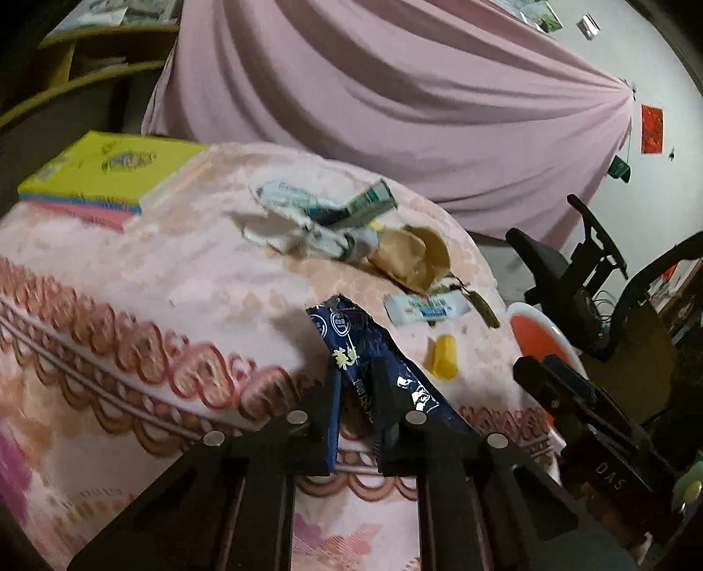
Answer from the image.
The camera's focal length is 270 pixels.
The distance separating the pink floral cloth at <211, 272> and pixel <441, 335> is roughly 150 mm.
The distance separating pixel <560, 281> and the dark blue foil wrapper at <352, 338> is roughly 669 mm.
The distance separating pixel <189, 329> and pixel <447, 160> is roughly 1006 mm.
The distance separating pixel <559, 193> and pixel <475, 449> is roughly 1371 mm.
